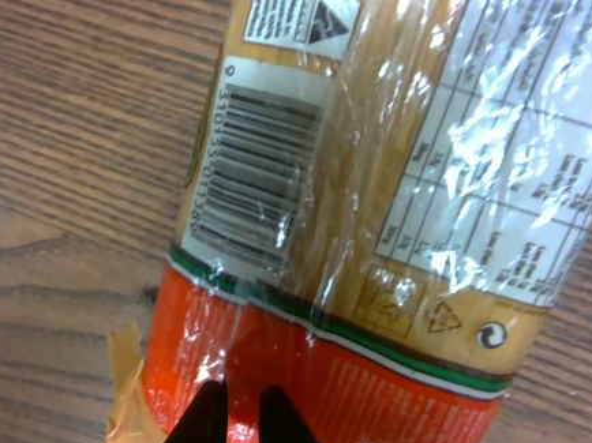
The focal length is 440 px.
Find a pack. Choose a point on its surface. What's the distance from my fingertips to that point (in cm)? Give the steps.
Where the fingertips would meet: pixel (246, 405), depth ~ 9.5 cm
Pack: pixel (388, 205), depth ~ 7.7 cm
Forward = object depth - fingertip depth = 7.7 - 9.5 = -1.8 cm
Right of the fingertips ~ 2.5 cm
Down from the fingertips ~ -4.2 cm
Total distance = sqrt(forward**2 + right**2 + down**2) = sqrt((-1.8)**2 + 2.5**2 + (-4.2)**2) = 5.2 cm
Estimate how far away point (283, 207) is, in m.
0.086
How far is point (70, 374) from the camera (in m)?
0.147
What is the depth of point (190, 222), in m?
0.093
